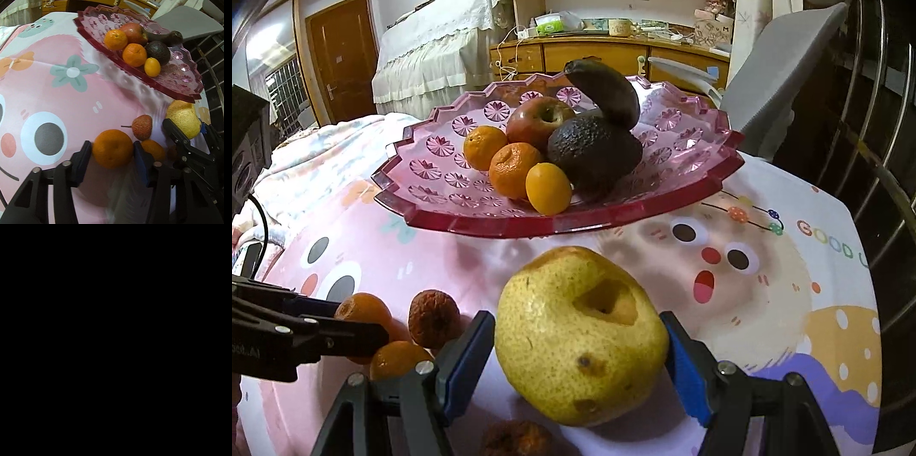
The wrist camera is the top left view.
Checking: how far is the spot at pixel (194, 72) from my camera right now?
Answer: 17.3 centimetres.
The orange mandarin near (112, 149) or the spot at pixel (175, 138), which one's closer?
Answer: The orange mandarin near (112, 149).
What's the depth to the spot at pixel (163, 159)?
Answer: 11.5 centimetres.
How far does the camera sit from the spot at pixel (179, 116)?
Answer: 13.2 centimetres.
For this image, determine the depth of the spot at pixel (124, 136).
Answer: 11.0 centimetres.
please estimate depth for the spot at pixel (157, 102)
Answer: 18.3 centimetres.
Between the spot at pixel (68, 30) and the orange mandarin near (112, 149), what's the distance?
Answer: 26.2 centimetres.
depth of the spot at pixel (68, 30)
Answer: 17.9 centimetres.
